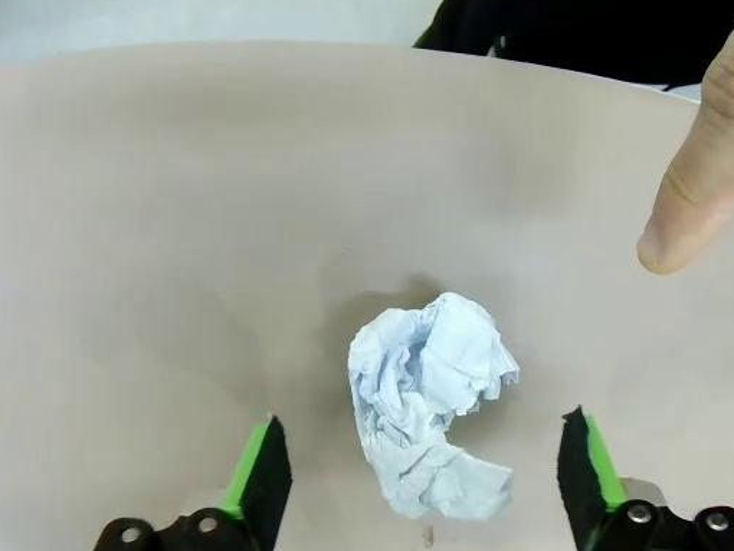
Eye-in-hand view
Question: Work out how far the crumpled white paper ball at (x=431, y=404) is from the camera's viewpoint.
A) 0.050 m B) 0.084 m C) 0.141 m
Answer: C) 0.141 m

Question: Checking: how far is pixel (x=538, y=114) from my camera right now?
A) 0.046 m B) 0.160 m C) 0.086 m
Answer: B) 0.160 m

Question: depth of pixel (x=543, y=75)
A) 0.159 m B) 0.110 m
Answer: A) 0.159 m

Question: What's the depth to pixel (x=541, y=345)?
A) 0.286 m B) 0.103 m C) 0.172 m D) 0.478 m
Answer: C) 0.172 m

